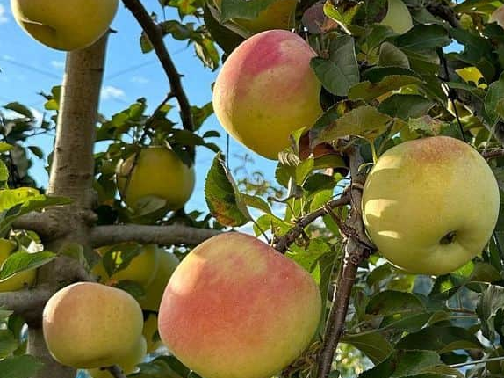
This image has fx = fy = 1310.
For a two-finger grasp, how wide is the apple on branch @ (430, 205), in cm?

Looks like 8.2 cm.

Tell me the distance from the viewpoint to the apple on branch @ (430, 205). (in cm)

Around 77.3 cm.

